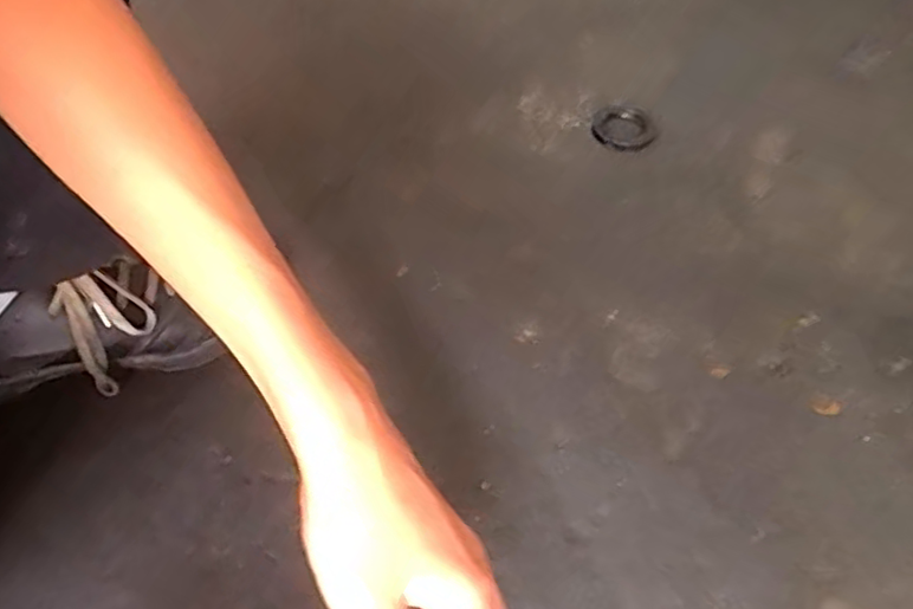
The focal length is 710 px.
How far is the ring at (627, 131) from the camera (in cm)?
65.8
